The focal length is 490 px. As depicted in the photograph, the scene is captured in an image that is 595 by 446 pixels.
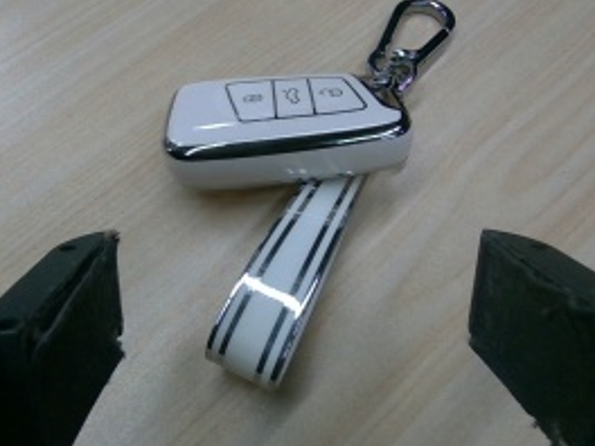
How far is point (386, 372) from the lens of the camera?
0.396 feet

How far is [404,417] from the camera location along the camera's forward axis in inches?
4.57

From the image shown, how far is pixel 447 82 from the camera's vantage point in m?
0.17

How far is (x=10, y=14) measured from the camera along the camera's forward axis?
6.99 inches

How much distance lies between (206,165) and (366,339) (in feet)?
0.20

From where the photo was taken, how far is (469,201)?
0.472 ft

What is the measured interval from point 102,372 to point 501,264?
7.2 cm

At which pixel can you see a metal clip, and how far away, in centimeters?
(413, 32), 17.5 centimeters

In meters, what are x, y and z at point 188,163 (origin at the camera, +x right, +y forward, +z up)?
(-0.028, 0.125, 0.015)

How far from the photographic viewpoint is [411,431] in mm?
115

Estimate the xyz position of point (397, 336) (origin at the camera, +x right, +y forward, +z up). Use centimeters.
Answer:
(2.5, 12.5, -2.9)

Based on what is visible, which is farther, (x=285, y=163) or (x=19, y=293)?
(x=285, y=163)

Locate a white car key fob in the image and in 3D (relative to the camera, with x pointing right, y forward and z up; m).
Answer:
[282, 129], at (-0.004, 0.125, 0.024)

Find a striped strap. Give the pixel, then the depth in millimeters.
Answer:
[282,280], 115 millimeters

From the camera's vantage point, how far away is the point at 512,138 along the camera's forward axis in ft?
0.51

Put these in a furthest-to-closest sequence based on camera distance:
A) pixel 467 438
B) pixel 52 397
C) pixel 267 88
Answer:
pixel 267 88 → pixel 467 438 → pixel 52 397

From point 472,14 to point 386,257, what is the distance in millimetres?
103

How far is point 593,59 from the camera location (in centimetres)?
17.1

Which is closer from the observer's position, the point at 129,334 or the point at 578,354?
the point at 578,354

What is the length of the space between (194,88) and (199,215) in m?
0.04
